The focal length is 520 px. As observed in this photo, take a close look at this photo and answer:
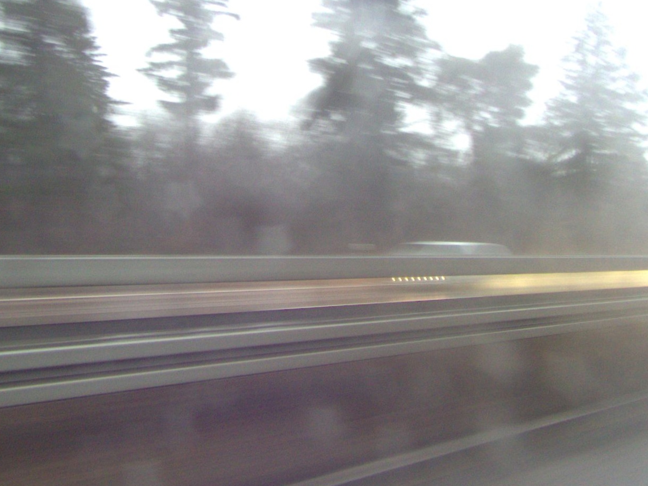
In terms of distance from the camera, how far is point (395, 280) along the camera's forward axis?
16.1 feet

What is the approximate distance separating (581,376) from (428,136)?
1367 inches

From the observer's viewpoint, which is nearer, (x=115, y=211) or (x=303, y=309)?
(x=303, y=309)

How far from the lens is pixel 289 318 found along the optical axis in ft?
15.0

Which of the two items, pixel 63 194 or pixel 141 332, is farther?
pixel 63 194

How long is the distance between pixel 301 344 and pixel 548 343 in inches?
113

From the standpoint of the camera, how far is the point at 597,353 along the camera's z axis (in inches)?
209

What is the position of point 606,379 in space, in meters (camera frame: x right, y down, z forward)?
(2.52, 1.18, 5.06)

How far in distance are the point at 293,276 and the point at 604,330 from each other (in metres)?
3.88

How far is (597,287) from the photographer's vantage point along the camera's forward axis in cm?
749

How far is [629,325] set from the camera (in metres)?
7.38

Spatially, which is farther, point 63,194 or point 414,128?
point 414,128

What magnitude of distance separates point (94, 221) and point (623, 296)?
2964 cm

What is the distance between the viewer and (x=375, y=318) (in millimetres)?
4605

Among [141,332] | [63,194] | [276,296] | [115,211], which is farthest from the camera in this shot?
[115,211]

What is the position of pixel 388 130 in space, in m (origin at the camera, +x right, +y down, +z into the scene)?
(4.43, -7.59, 37.35)

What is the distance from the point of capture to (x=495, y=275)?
5819 mm

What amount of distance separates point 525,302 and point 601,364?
1.34 metres

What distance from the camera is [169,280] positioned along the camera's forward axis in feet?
11.6

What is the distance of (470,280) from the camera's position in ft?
19.2

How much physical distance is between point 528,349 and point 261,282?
2751mm

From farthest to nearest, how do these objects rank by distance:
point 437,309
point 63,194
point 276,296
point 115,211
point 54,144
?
point 115,211, point 63,194, point 54,144, point 437,309, point 276,296

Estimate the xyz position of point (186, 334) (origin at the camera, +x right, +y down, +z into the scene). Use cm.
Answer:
(-94, 60, 345)
